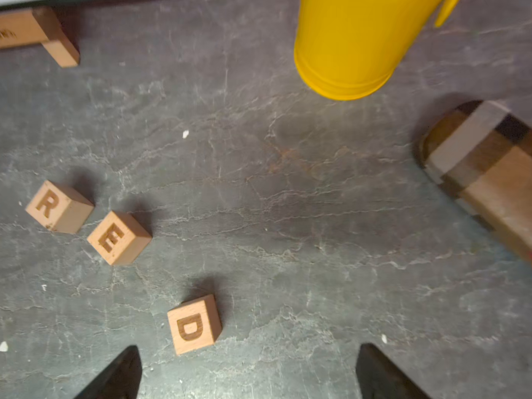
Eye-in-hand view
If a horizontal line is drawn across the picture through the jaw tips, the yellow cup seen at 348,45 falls above it.
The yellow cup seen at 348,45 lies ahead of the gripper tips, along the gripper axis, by 14.4cm.
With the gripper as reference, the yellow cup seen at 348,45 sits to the right.
